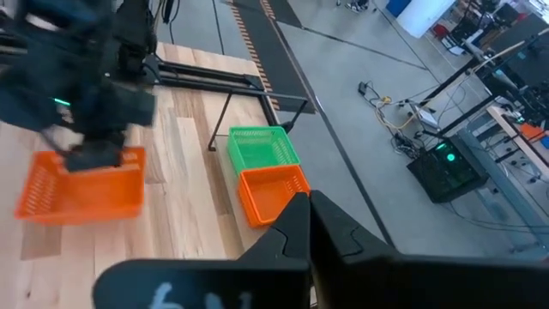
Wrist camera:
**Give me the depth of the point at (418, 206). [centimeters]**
267 cm

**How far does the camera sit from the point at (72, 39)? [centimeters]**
29 cm

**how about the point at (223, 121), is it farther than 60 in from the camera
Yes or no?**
No

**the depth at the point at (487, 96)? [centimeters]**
322 cm

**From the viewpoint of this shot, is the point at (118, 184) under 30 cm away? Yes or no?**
No

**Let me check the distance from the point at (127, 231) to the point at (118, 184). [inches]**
4 in

